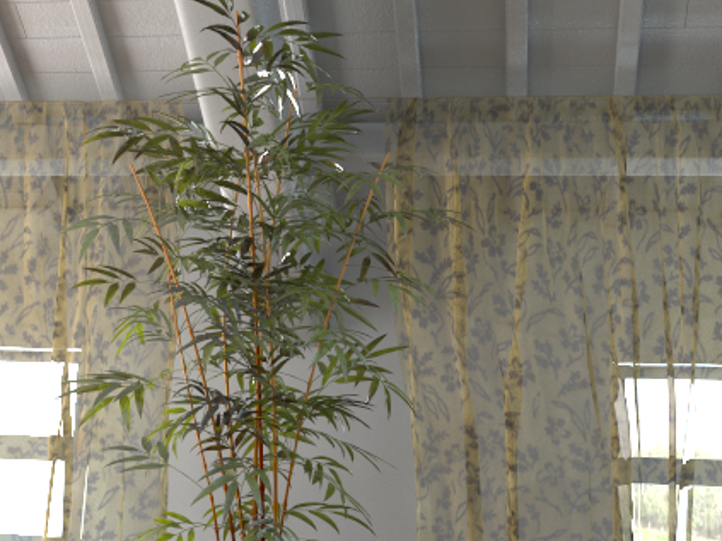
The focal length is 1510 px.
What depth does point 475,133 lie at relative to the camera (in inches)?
493

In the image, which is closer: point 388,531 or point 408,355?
point 388,531

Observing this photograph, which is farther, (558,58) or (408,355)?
(408,355)

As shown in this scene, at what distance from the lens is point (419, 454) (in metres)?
11.7

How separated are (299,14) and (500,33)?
80cm

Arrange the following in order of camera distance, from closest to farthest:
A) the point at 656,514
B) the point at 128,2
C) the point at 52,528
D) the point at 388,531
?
the point at 128,2 → the point at 388,531 → the point at 656,514 → the point at 52,528

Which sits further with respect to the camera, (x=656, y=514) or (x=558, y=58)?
(x=656, y=514)

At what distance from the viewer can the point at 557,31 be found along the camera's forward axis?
237 inches

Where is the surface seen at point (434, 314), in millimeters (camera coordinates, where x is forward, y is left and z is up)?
(12605, -601, -368)

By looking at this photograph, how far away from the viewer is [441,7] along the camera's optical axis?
594 cm

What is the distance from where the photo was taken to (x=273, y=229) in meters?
4.67

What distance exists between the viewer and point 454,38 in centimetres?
607

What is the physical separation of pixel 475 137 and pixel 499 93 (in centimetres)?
620

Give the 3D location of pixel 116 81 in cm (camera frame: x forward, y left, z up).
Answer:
(636, 103, 80)

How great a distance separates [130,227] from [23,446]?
954 centimetres

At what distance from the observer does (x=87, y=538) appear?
1309 cm

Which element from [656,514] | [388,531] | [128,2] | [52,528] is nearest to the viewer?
[128,2]

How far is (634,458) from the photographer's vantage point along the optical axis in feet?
36.4

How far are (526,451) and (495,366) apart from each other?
2.74ft

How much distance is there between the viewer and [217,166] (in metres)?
4.96

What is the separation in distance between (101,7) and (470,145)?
6.39 m

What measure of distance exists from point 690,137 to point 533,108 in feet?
4.25

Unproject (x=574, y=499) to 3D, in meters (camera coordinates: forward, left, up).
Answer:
(11.66, -1.62, -1.74)
